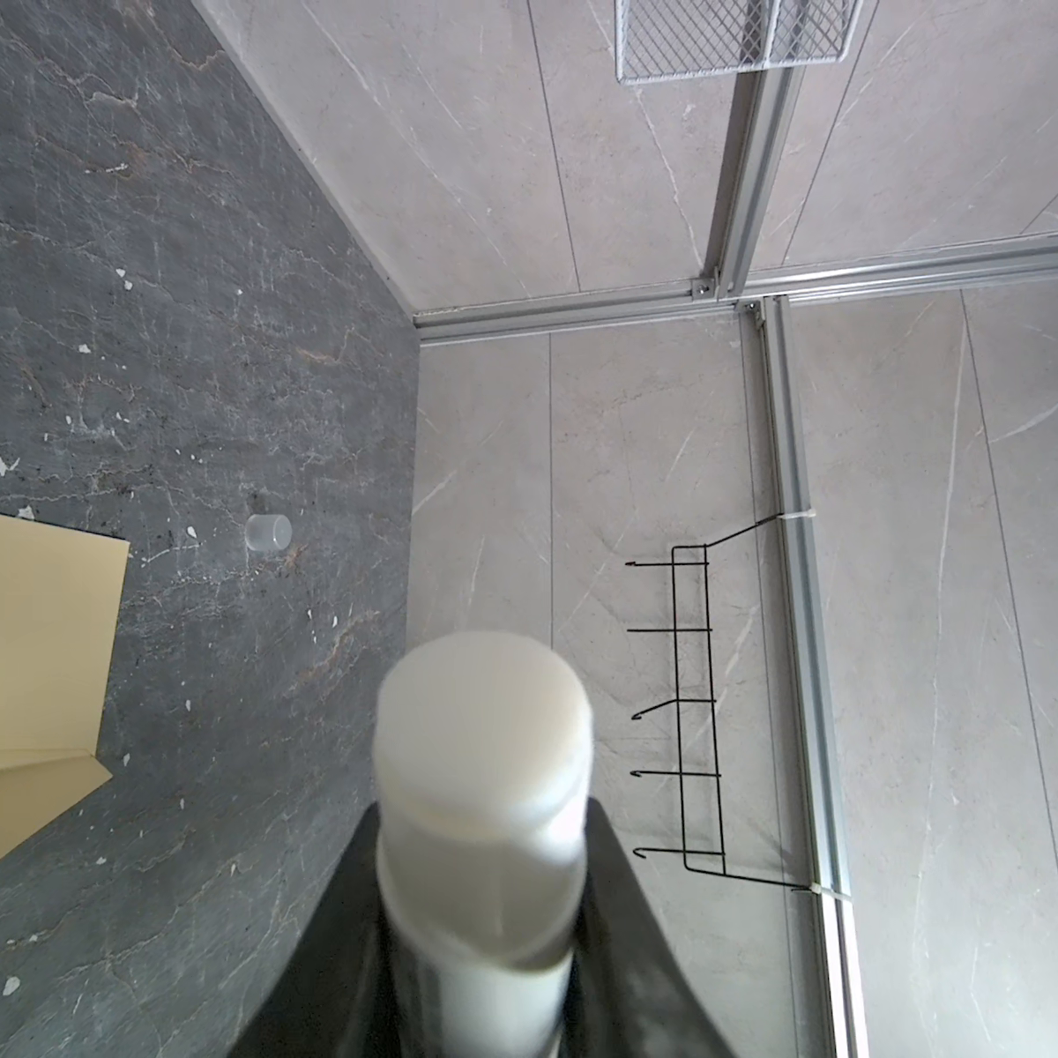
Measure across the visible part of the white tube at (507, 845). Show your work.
Real size ≈ 2.2 cm
Edges: (378, 845), (584, 845)
Size in pixels = 584 - 378 = 206 px
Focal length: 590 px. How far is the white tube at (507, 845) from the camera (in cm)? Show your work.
Distance from the camera = focal length * real size / size in pixels = 590 * 2.2 / 206 = 6.3 cm
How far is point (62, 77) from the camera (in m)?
0.31
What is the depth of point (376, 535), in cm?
67.3
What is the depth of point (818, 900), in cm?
61.0
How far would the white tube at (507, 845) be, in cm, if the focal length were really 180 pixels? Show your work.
Distance from the camera = focal length * real size / size in pixels = 180 * 2.2 / 206 = 1.9 cm
